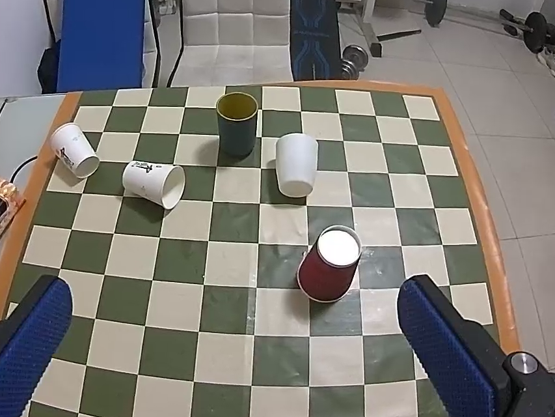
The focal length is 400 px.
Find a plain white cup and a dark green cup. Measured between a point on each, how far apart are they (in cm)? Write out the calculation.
Plain white cup: pixel (296, 165), depth: about 63.6 cm
Dark green cup: pixel (236, 123), depth: about 65.4 cm
Gap across the image: about 11.8 cm
Depth gap = 65.4 - 63.6 = 1.8 cm
Distance = sqrt(gap across the image^2 + depth gap^2) = sqrt(11.8^2 + 1.8^2) = 11.9 cm
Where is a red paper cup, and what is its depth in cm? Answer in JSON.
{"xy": [328, 264], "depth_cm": 48.8}
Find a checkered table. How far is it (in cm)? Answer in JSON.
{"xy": [230, 344], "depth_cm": 51.8}
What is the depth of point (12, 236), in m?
0.625
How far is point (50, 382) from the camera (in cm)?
47.2
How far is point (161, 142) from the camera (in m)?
0.754
